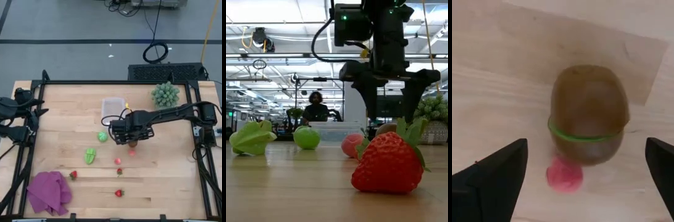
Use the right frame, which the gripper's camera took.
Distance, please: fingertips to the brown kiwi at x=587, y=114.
0.7 inches
